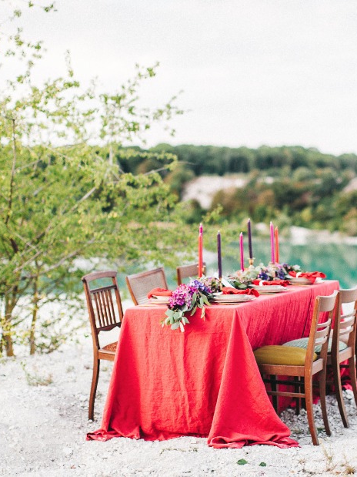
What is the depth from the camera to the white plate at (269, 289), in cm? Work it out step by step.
Opposite edges: (252, 288), (288, 289)
True size parallel to the image plane ≈ 24.9 cm
Apparent size = √((288 − 252)² + (289 − 288)²) = 36 px
Focal length ≈ 680 px
Depth = focal length × true size ÷ apparent size = 680 × 24.9 ÷ 36 = 470.3 cm
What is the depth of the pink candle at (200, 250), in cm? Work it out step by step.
Opposite edges: (200, 223), (200, 277)
True size parallel to the image plane ≈ 34.3 cm
Apparent size = 277 − 223 = 54 px
Depth = focal length × true size ÷ apparent size = 680 × 34.3 ÷ 54 = 431.9 cm
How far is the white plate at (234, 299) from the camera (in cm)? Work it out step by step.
Opposite edges: (212, 298), (254, 299)
True size parallel to the image plane ≈ 26.0 cm
Apparent size = √((254 − 212)² + (299 − 298)²) = 42 px
Depth = focal length × true size ÷ apparent size = 680 × 26.0 ÷ 42 = 421.0 cm
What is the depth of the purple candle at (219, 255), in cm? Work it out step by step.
Opposite edges: (218, 231), (220, 279)
True size parallel to the image plane ≈ 32.2 cm
Apparent size = √((220 − 218)² + (279 − 231)²) = 48 px
Depth = focal length × true size ÷ apparent size = 680 × 32.2 ÷ 48 = 456.2 cm
